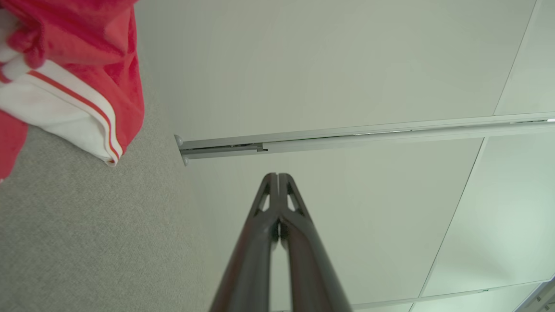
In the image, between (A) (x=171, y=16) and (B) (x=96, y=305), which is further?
(A) (x=171, y=16)

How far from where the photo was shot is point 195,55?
24.02 inches

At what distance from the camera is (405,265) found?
108.0 cm

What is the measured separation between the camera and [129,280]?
21.7 centimetres

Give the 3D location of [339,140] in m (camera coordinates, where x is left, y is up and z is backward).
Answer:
(-0.200, 0.050, -0.759)

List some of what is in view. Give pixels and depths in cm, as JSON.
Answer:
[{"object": "garment", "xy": [71, 42], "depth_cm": 11.5}]

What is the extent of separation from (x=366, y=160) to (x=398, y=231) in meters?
0.406

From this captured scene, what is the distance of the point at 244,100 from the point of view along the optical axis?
2.222 ft

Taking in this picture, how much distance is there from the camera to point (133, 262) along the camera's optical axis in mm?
227

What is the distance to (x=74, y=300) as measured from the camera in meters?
0.157

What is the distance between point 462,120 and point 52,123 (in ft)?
3.091

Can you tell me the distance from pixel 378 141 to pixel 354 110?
0.140m

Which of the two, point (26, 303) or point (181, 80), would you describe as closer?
point (26, 303)

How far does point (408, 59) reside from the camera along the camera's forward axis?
649 millimetres

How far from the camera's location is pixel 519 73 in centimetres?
66.0

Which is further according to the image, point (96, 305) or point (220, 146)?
point (220, 146)

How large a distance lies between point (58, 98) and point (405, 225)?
3.621ft

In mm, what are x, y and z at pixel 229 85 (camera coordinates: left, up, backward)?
(131, 193, -654)
